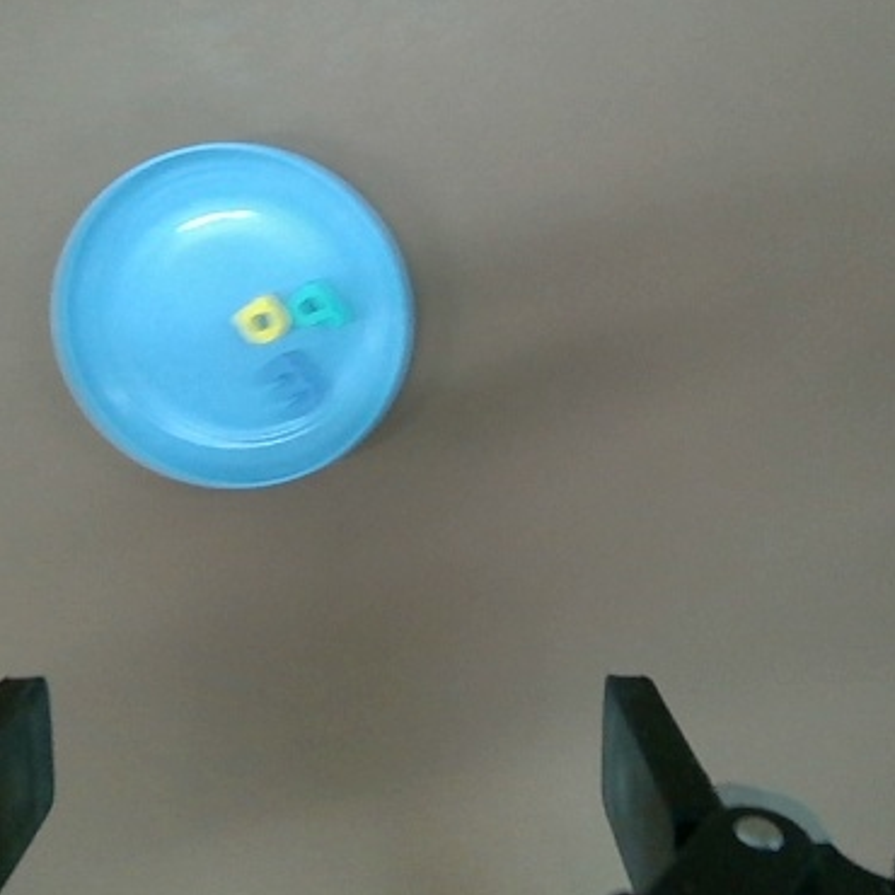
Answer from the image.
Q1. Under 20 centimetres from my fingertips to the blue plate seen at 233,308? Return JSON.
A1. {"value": false}

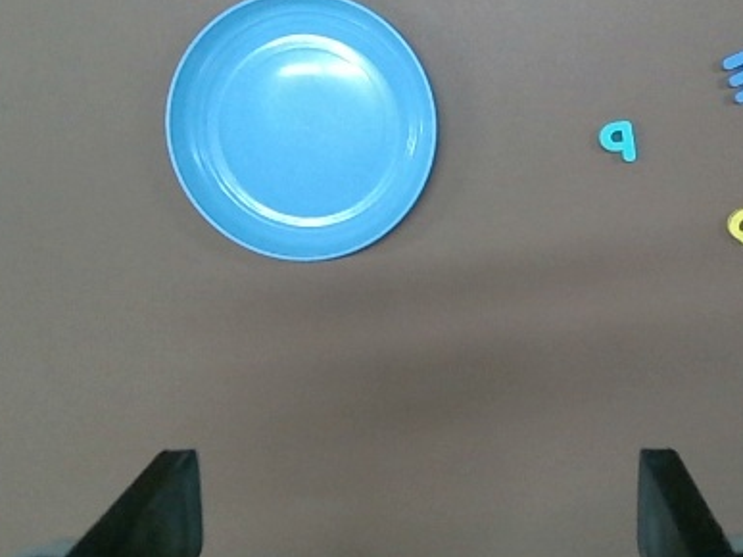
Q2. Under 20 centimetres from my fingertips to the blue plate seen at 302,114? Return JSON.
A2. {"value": false}

